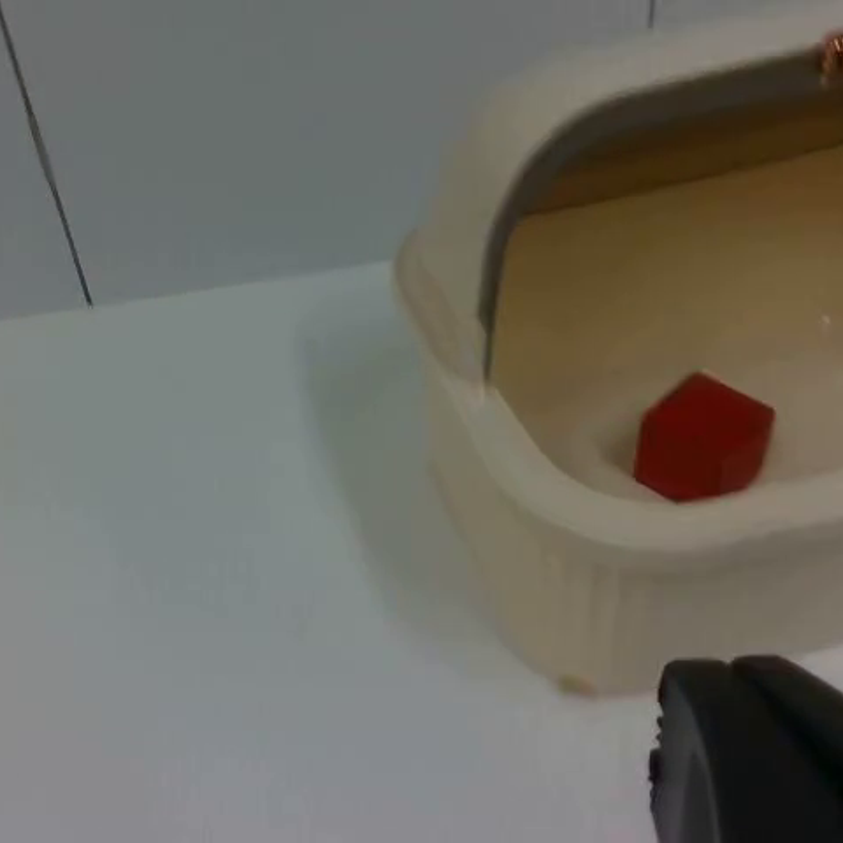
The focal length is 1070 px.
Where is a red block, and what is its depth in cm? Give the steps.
Location: (701, 434)
Edge pixels: (643, 415), (760, 473)
Apparent size = √((760 - 643)² + (473 - 415)²) = 131 px
Real size ≈ 7.0 cm
Depth = focal length · real size / apparent size = 1070 · 7.0 / 131 = 57.2 cm
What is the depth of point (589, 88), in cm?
41.2
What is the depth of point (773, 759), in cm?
9.3
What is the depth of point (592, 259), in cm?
60.9
